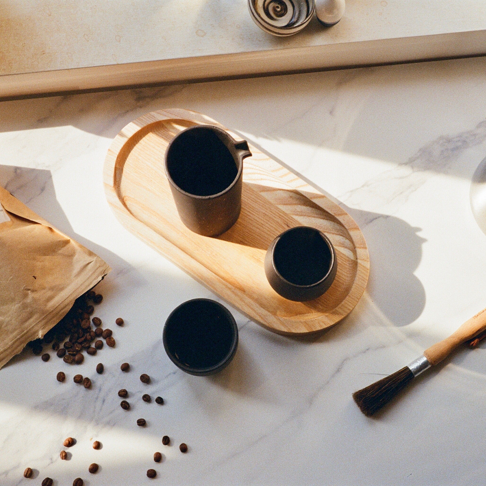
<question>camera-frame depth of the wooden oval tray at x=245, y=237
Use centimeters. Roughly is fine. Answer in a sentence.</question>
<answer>The range from the camera to the wooden oval tray at x=245, y=237 is 65 cm.</answer>
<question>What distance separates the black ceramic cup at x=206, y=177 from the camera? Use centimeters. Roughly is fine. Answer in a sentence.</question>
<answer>Along the camera's viewing axis, the black ceramic cup at x=206, y=177 is 64 cm out.</answer>
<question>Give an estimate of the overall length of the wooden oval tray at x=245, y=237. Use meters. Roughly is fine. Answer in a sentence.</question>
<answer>Tip to tip, the wooden oval tray at x=245, y=237 measures about 0.30 m.</answer>
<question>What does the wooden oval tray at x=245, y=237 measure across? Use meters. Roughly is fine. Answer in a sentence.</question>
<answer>The real width of the wooden oval tray at x=245, y=237 is roughly 0.15 m.</answer>
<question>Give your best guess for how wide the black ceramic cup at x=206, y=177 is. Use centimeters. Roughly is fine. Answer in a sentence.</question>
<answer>The black ceramic cup at x=206, y=177 has a width of 7 cm.</answer>
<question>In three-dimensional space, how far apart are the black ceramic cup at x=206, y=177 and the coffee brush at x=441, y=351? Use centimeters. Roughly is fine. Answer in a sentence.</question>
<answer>Measured point to point, the black ceramic cup at x=206, y=177 and the coffee brush at x=441, y=351 are 29 cm apart.</answer>
